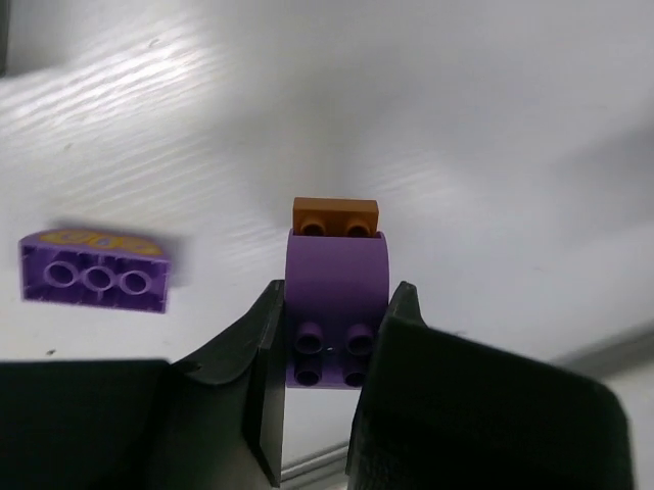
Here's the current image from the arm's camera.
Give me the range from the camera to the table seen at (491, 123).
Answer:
21.2 centimeters
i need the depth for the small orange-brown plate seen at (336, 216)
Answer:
14.7 centimeters
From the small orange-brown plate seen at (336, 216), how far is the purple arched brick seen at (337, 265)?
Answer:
2.8 centimeters
